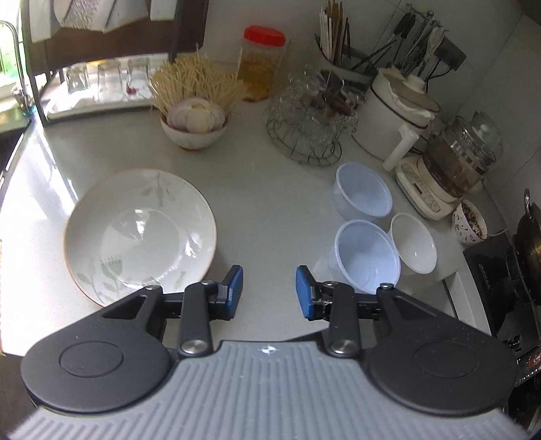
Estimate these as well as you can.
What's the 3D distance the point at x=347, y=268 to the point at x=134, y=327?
351 mm
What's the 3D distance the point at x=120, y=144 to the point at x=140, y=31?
220 mm
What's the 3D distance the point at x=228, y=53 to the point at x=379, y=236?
520 mm
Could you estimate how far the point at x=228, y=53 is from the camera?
518 mm
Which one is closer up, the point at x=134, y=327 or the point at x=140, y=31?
the point at x=134, y=327
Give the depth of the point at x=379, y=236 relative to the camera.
377 mm
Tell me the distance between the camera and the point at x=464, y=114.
836 mm
